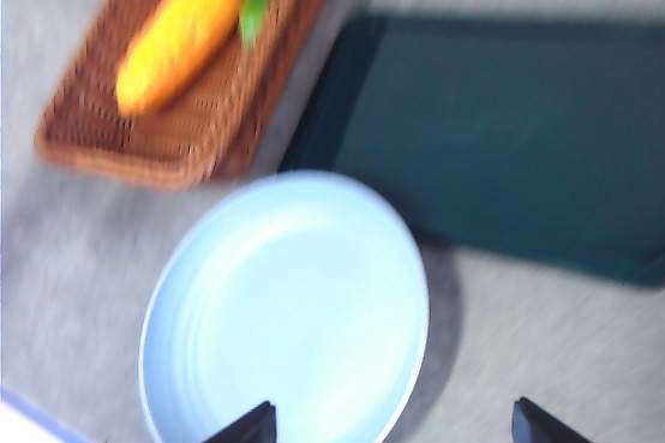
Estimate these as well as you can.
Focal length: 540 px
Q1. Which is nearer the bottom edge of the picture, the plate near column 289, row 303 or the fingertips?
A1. the fingertips

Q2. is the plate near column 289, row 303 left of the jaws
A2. yes

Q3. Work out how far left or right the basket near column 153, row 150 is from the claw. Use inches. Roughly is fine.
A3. left 8

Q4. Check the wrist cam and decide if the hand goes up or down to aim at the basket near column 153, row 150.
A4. up

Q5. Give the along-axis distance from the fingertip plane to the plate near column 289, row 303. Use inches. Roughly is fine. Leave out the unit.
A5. 8

